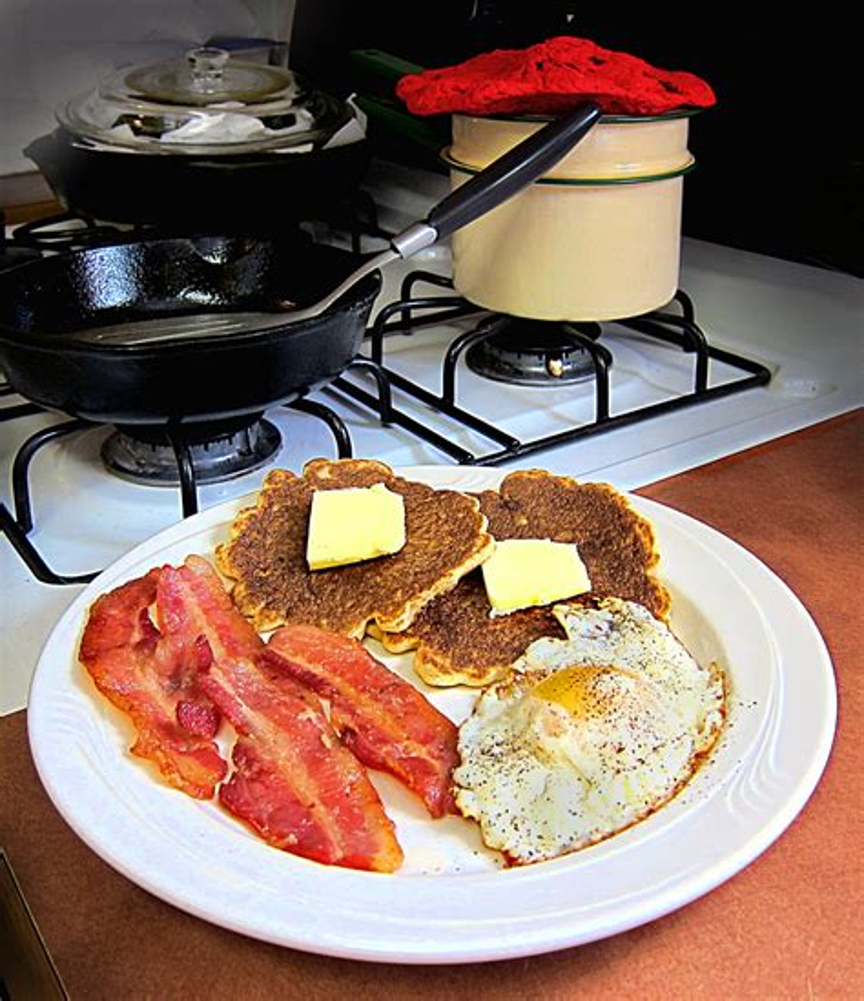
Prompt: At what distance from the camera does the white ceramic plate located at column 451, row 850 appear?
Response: ~63.2 centimeters

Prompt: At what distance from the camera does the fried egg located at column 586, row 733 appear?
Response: ~64.3 centimeters

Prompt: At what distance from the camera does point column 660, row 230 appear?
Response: ~94.7 centimeters

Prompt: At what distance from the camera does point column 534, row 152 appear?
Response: ~86.7 centimeters

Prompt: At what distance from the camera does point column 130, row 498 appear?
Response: ~88.7 centimeters

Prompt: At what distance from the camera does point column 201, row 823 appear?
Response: ~62.4 centimeters

